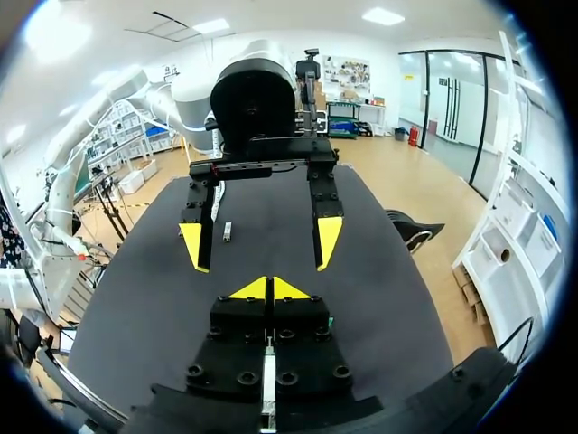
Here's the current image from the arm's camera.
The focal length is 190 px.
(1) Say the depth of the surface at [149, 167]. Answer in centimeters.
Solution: Depth: 275.2 cm.
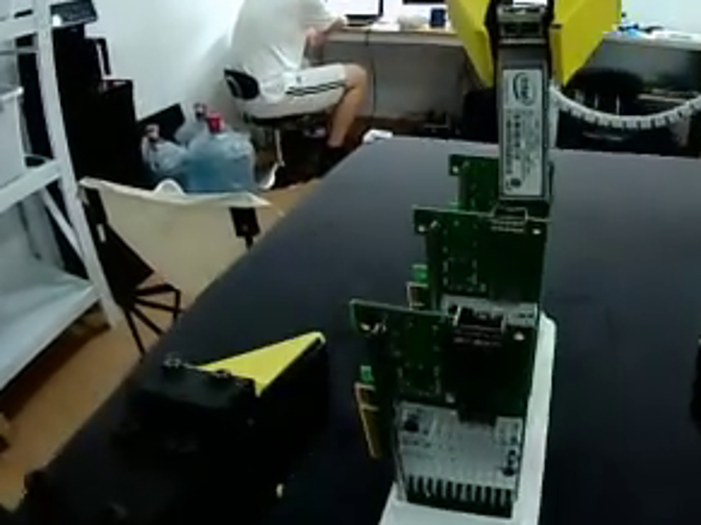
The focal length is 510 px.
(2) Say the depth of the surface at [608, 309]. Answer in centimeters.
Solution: Depth: 37.9 cm.
